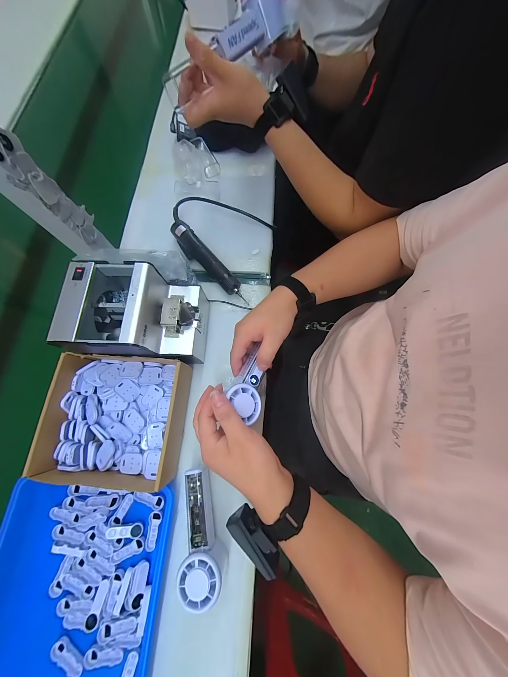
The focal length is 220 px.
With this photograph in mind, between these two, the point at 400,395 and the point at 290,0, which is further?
the point at 290,0

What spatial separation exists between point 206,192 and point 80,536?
2.279 feet

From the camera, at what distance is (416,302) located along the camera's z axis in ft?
0.797

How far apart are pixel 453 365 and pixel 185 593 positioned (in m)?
0.406

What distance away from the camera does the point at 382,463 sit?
8.97 inches

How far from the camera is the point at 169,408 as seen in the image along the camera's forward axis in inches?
14.75

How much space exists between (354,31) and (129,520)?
3.902 ft

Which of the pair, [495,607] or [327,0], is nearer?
[495,607]

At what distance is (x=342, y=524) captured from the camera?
0.887 feet

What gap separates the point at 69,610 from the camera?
0.317 m

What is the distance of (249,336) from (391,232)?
26.6 centimetres

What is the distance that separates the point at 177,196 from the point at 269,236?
0.760ft

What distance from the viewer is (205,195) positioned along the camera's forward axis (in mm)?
532

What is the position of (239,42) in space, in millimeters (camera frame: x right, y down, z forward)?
(-22, -442, 331)

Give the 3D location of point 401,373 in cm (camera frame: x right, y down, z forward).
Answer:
(15.9, 3.7, 23.8)

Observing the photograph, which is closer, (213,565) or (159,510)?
(213,565)

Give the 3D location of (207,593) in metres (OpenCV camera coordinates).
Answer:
(-0.058, 0.319, 0.277)

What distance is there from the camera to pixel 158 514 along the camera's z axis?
1.149ft

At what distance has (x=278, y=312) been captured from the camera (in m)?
0.328

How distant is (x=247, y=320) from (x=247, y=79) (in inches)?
13.68

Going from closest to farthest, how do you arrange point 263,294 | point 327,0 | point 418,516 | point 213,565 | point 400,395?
point 418,516 → point 400,395 → point 213,565 → point 263,294 → point 327,0

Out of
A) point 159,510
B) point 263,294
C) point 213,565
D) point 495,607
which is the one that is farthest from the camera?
point 263,294

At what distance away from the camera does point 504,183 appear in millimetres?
211
